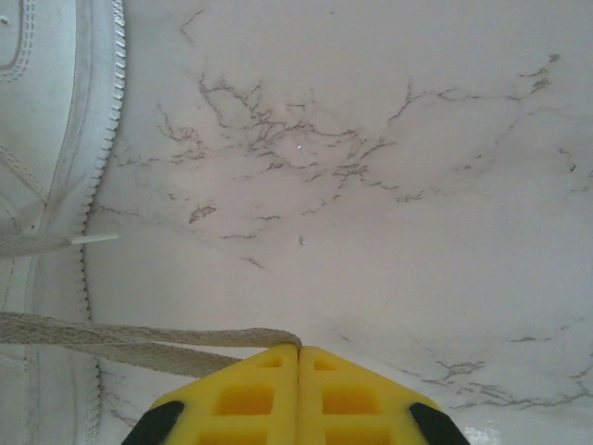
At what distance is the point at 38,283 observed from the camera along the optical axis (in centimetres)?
15.6

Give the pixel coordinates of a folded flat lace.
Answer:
(139, 336)

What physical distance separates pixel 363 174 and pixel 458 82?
5.2cm

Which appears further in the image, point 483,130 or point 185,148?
point 185,148

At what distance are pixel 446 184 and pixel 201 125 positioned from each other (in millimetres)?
111

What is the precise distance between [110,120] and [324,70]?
0.340ft

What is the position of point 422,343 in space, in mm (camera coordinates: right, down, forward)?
(53, 49, 151)

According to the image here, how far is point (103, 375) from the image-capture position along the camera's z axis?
0.183m

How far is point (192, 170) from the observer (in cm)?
17.0

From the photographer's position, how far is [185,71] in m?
0.170

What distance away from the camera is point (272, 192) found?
0.533 ft

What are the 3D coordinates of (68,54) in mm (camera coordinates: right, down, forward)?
(-91, -68, 143)

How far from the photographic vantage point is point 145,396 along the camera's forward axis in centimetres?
17.8

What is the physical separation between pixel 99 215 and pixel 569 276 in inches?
8.24

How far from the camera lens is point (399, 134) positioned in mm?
151

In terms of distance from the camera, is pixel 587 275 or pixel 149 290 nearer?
pixel 587 275

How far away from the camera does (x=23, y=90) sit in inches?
5.16
